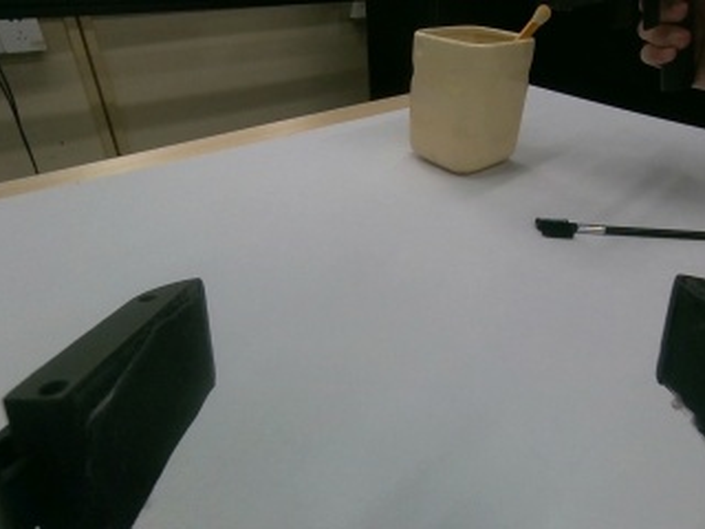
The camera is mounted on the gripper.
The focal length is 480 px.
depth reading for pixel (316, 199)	388 millimeters
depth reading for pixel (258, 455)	197 millimeters
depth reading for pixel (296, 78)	1721 millimeters
